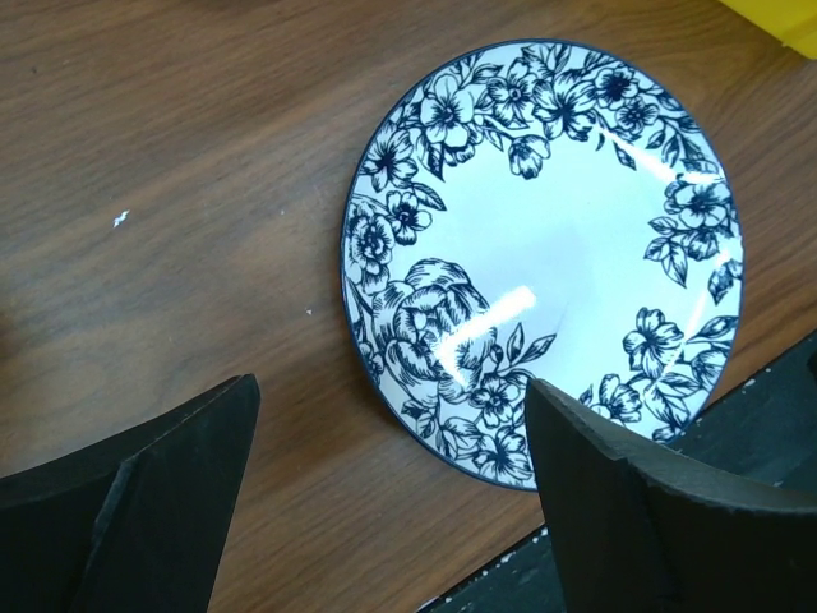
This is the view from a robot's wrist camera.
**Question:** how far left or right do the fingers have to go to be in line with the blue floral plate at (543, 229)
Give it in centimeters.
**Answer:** right by 7.4 centimeters

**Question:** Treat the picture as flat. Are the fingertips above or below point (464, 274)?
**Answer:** below

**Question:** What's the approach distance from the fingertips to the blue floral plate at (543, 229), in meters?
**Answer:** 0.119 meters

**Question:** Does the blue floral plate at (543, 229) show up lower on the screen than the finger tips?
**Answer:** no

